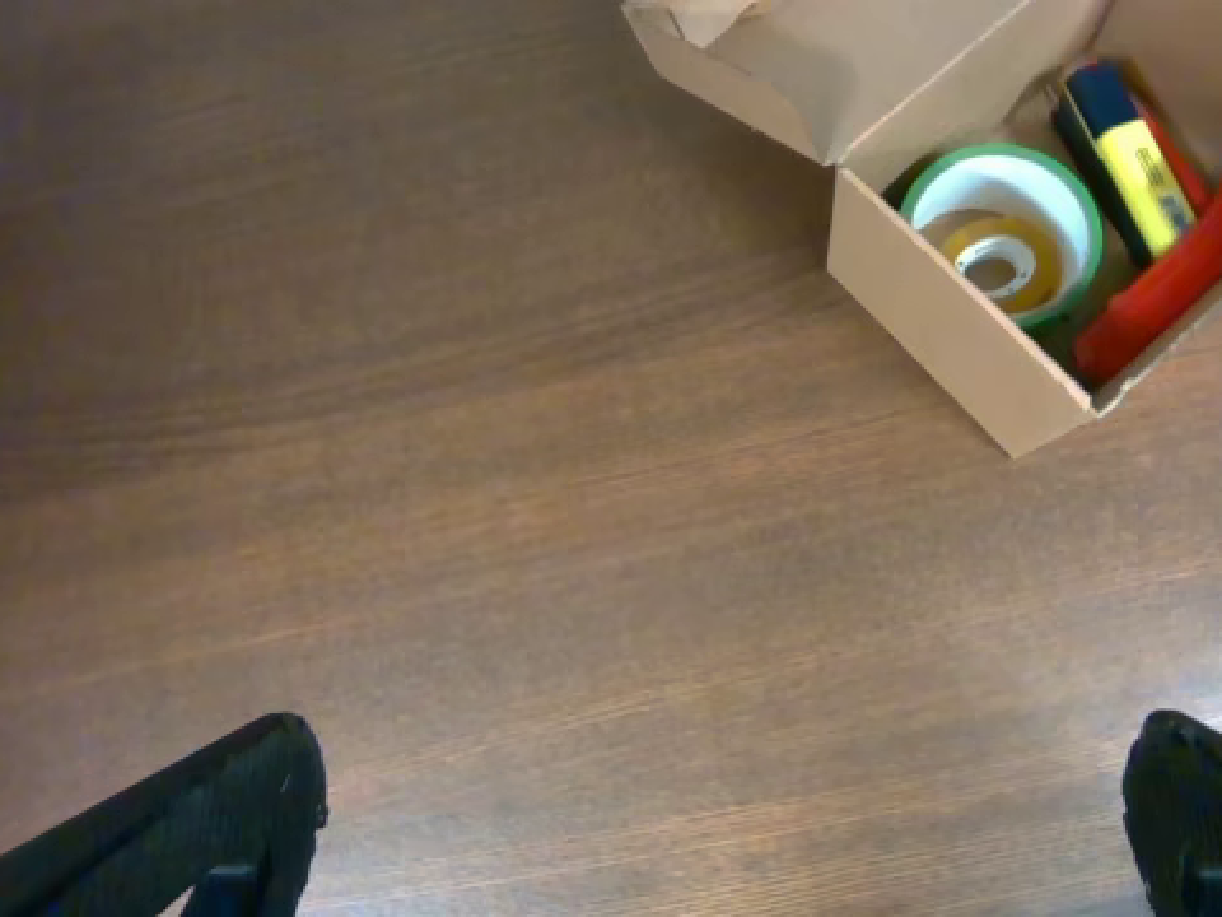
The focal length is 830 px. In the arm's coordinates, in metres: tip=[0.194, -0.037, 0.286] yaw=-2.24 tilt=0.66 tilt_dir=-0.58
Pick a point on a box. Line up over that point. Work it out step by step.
Box: pixel (874, 80)
Spot straight below the gripper: (772, 658)
Gap right in the picture ≈ 0.042 m
Gap up in the picture ≈ 0.228 m
Picture right, in the arm's axes = (cos(yaw), sin(yaw)) = (cos(-2.24), sin(-2.24)) = (-0.620, -0.784)
Picture up, in the arm's axes = (-sin(yaw), cos(yaw)) = (0.784, -0.620)
Move = gap right × picture right + gap up × picture up = 0.042 × (-0.620, -0.784) + 0.228 × (0.784, -0.620) = (0.153, -0.174) m
New position = tip + move = (0.194, -0.037) + (0.153, -0.174) = (0.347, -0.211) m
Distance to move = √(0.153² + (-0.174)²) = 0.232 m
Lined up to begin with (within 0.02 m)? 0.232 ≥ 0.02, so no
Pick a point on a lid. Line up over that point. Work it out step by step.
Lid: pixel (818, 64)
Spot straight below the gripper: (772, 658)
Gap right in the picture ≈ 0.020 m
Gap up in the picture ≈ 0.236 m
Picture right, in the arm's axes = (cos(yaw), sin(yaw)) = (cos(-2.24), sin(-2.24)) = (-0.620, -0.784)
Picture up, in the arm's axes = (-sin(yaw), cos(yaw)) = (0.784, -0.620)
Move = gap right × picture right + gap up × picture up = 0.020 × (-0.620, -0.784) + 0.236 × (0.784, -0.620) = (0.173, -0.162) m
New position = tip + move = (0.194, -0.037) + (0.173, -0.162) = (0.367, -0.199) m
Distance to move = √(0.173² + (-0.162)²) = 0.237 m
Lined up to begin with (within 0.02 m)? 0.237 ≥ 0.02, so no
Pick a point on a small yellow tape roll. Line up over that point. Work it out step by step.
Small yellow tape roll: pixel (1011, 243)
Spot straight below the gripper: (772, 658)
Gap right in the picture ≈ 0.116 m
Gap up in the picture ≈ 0.199 m
Picture right, in the arm's axes = (cos(yaw), sin(yaw)) = (cos(-2.24), sin(-2.24)) = (-0.620, -0.784)
Picture up, in the arm's axes = (-sin(yaw), cos(yaw)) = (0.784, -0.620)
Move = gap right × picture right + gap up × picture up = 0.116 × (-0.620, -0.784) + 0.199 × (0.784, -0.620) = (0.084, -0.214) m
New position = tip + move = (0.194, -0.037) + (0.084, -0.214) = (0.278, -0.251) m
Distance to move = √(0.084² + (-0.214)²) = 0.230 m
Lined up to begin with (within 0.02 m)? 0.230 ≥ 0.02, so no
